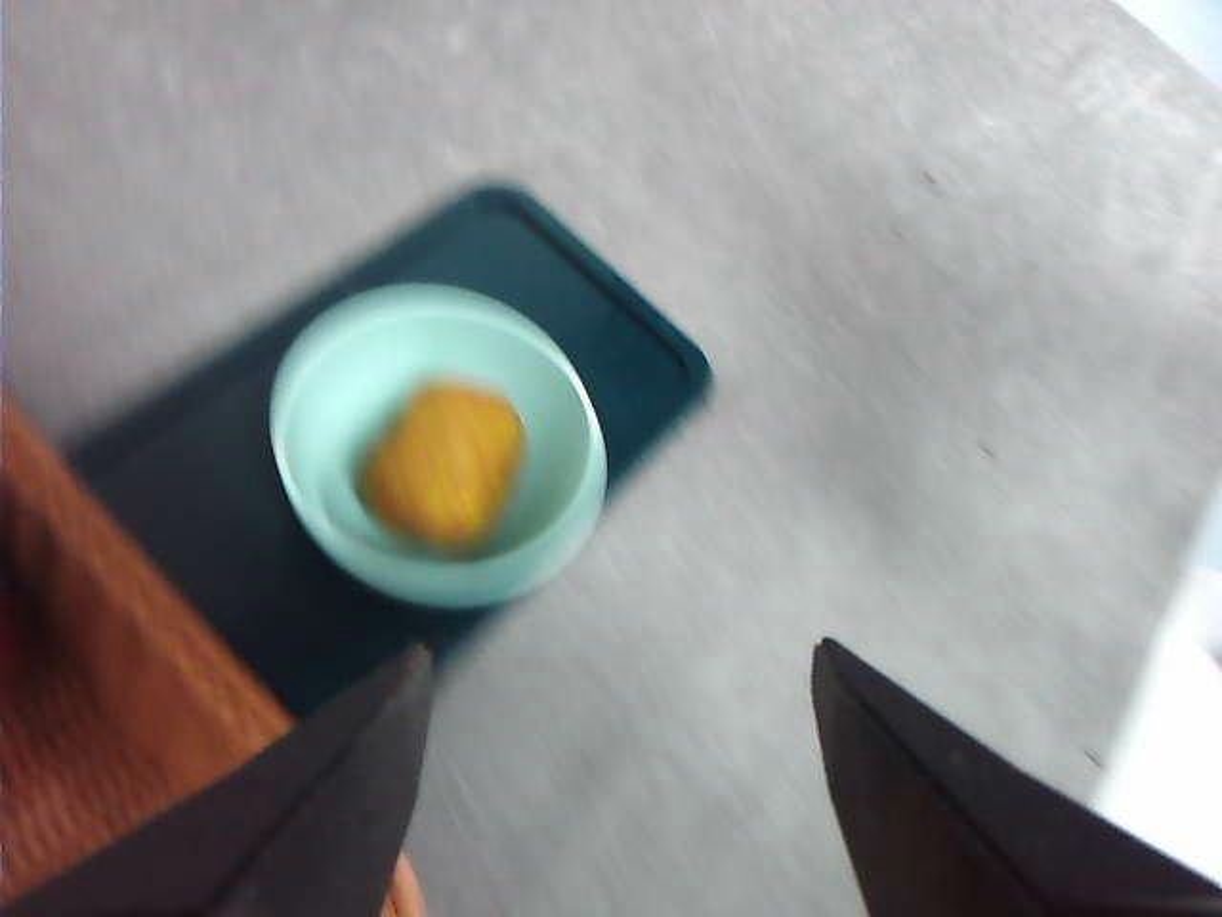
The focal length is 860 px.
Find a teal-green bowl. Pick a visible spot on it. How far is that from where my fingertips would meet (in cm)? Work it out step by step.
Where the fingertips would meet: pixel (632, 668), depth: about 12.3 cm
Teal-green bowl: pixel (392, 339), depth: about 36.0 cm
Ahead = object depth - fingertip depth = 36.0 - 12.3 = 23.7 cm
Right of the fingertips: about -9.7 cm
Down from the fingertips: about -8.0 cm
Straight-line distance = sqrt(ahead^2 + right^2 + down^2) = sqrt(23.7^2 + (-9.7)^2 + (-8.0)^2) = 26.8 cm
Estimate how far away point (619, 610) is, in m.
0.383
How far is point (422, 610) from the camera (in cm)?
35.6
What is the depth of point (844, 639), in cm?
40.8
